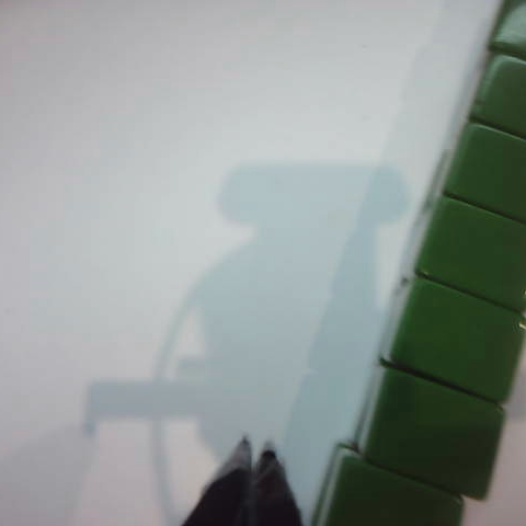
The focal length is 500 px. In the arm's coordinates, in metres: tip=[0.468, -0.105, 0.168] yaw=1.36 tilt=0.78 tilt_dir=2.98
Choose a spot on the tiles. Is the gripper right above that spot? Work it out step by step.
Tiles: pixel (484, 252)
Spot straight below the gripper: (293, 430)
Offset right in the picture ≈ 0.073 m
Offset up in the picture ≈ 0.067 m
Picture right, in the arm's axes = (cos(yaw), sin(yaw)) = (cos(1.36), sin(1.36)) = (0.209, 0.978)
Picture up, in the arm's axes = (-sin(yaw), cos(yaw)) = (-0.978, 0.209)
Move = offset right × picture right + offset up × picture up = 0.073 × (0.209, 0.978) + 0.067 × (-0.978, 0.209) = (-0.050, 0.085) m
Goal = tip + move = (0.468, -0.105) + (-0.050, 0.085) = (0.418, -0.020) m
Length of the move = √((-0.050)² + 0.085²) = 0.099 m
Lined up (within 0.02 m)? 0.099 ≥ 0.02, so no
